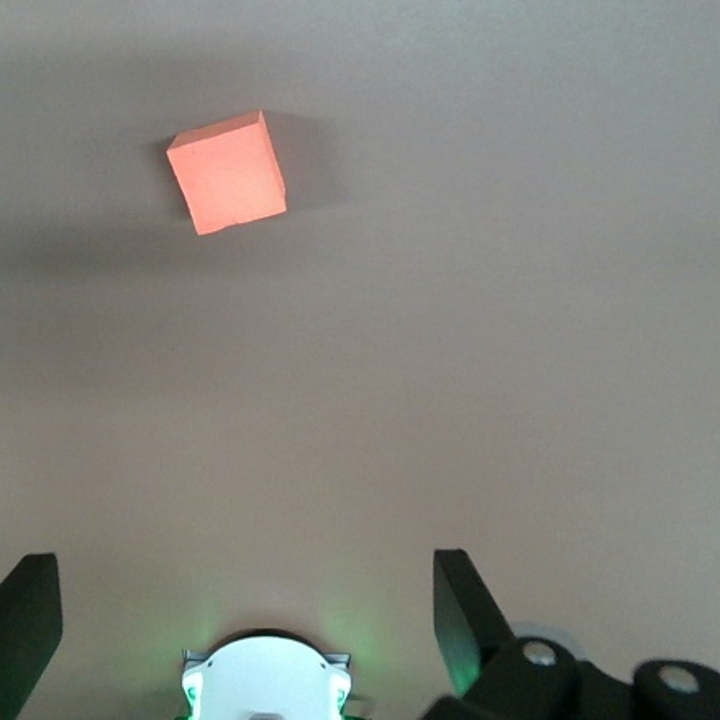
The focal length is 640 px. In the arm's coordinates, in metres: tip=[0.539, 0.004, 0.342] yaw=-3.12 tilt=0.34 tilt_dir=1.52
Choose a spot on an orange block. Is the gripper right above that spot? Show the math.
Orange block: pixel (225, 166)
Spot straight below the gripper: (280, 203)
Offset right in the image ≈ -0.032 m
Offset up in the image ≈ 0.040 m
Image right, in the arm's axes = (cos(yaw), sin(yaw)) = (cos(-3.12), sin(-3.12)) = (-1.000, -0.022)
Image up, in the arm's axes = (-sin(yaw), cos(yaw)) = (0.022, -1.000)
Move = offset right × image right + offset up × image up = -0.032 × (-1.000, -0.022) + 0.040 × (0.022, -1.000) = (0.033, -0.039) m
New position = tip + move = (0.539, 0.004) + (0.033, -0.039) = (0.572, -0.035) m
Distance to move = √(0.033² + (-0.039)²) = 0.051 m
Lined up (within 0.02 m)? 0.051 ≥ 0.02, so no
